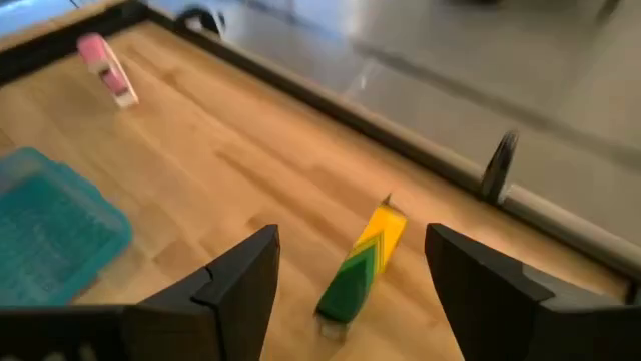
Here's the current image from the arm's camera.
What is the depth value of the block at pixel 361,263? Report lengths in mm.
255 millimeters.
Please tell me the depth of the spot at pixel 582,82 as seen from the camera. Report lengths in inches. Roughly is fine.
75 inches.
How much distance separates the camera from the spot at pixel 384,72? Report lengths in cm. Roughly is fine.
198 centimeters.
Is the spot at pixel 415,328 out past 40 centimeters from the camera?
No.
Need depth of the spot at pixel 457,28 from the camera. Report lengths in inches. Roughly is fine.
89 inches.
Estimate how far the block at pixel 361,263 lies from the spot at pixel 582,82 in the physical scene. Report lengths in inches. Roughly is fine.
91 inches.
